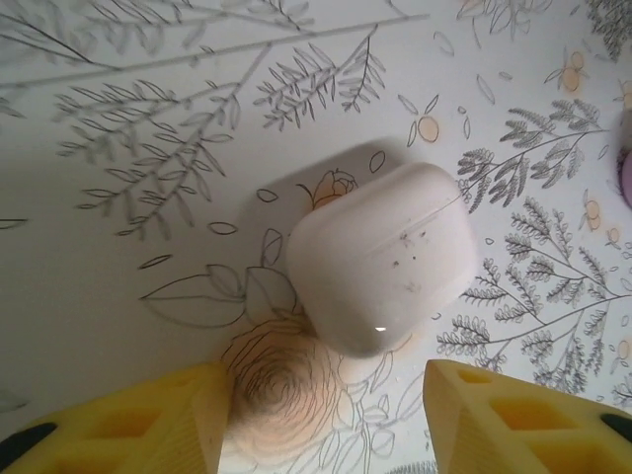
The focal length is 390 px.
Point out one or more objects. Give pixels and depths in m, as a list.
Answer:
- table (118, 247): 0.093 m
- white case (380, 262): 0.100 m

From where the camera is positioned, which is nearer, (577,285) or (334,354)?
(334,354)

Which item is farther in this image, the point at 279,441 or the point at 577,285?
the point at 577,285

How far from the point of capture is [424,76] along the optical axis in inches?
5.35

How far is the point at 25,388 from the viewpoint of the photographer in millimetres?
84

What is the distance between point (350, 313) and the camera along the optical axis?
9.9 centimetres

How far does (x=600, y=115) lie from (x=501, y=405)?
0.574ft

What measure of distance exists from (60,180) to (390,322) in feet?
0.289

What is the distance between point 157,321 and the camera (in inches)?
3.79

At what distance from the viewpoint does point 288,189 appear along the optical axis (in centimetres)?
11.2

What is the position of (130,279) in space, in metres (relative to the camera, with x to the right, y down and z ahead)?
(-0.046, 0.010, 0.094)

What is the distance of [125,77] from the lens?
3.74 inches

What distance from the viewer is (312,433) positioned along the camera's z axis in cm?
11.3

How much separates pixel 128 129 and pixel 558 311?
174mm

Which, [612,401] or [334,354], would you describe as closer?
[334,354]

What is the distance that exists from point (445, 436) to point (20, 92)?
120 mm

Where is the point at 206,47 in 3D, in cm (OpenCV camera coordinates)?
(-3.1, -5.2, 10.4)

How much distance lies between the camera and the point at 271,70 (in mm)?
111
